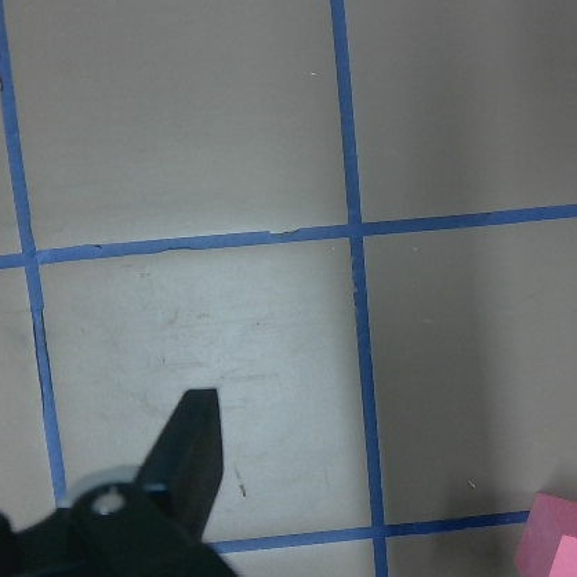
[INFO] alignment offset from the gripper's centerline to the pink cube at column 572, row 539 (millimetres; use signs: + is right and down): [124, 220]
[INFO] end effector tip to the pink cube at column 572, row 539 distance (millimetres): 354
